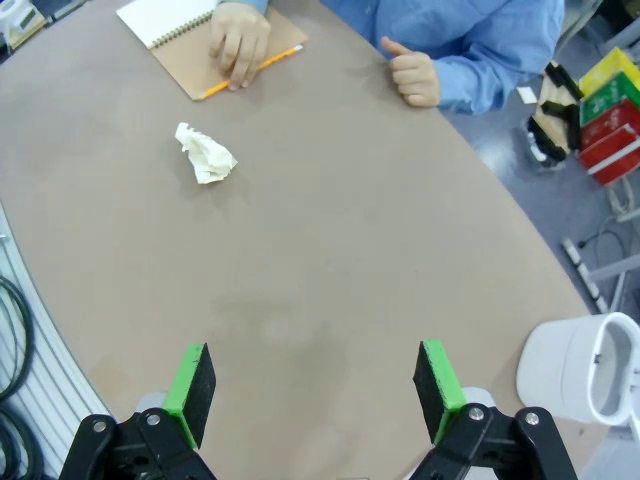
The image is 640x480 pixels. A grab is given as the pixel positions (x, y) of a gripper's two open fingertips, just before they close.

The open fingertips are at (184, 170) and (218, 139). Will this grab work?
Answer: Yes

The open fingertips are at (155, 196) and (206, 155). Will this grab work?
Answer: No

